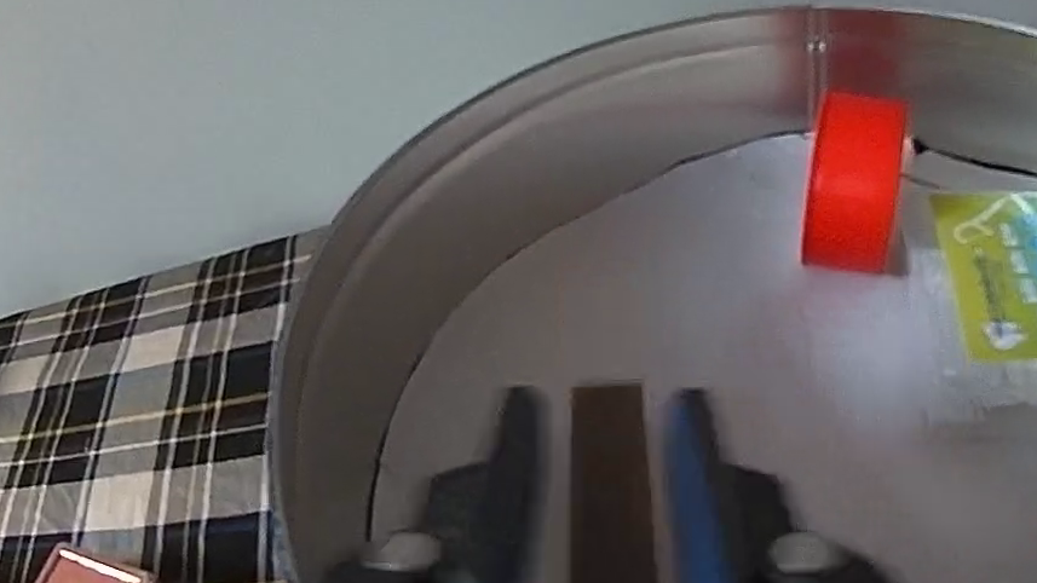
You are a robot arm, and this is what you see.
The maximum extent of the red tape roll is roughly 49 mm.
